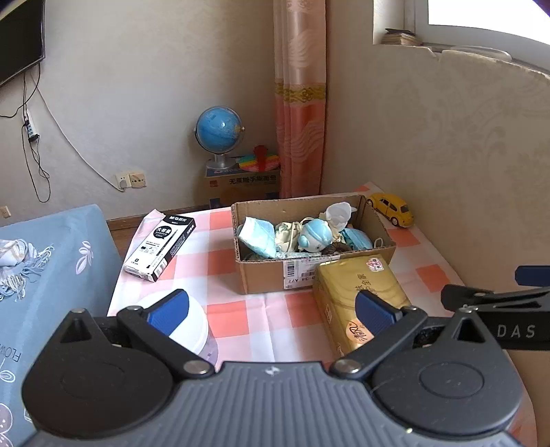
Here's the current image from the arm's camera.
1. How far does the camera sit from the spot at column 279, row 334? Answer in a sentence.
From where the picture was taken, the spot at column 279, row 334 is about 30.6cm away.
2. What distance separates the spot at column 362, row 93 from the camera? Answer in a sentence.
Looking through the camera, the spot at column 362, row 93 is about 59.7cm away.
3. Check which of the spot at column 357, row 272 and the spot at column 152, row 109 is farther from the camera. Answer in a sentence.
Ranking the spot at column 357, row 272 and the spot at column 152, row 109 by depth, the farther comes out as the spot at column 152, row 109.
4. Check: the spot at column 337, row 121 nearer than 60cm to camera?
no
5. Tell me if the spot at column 425, row 159 is beyond 60cm from the camera.
no
